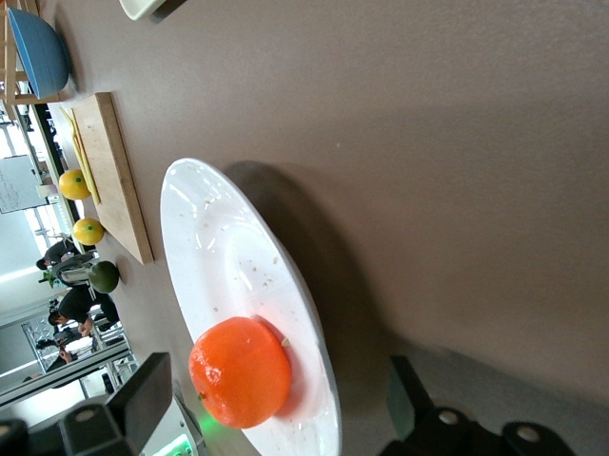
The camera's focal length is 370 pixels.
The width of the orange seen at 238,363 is six centimetres.
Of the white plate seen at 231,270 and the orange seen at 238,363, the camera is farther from the white plate.
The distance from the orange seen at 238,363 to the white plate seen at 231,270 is seven centimetres.
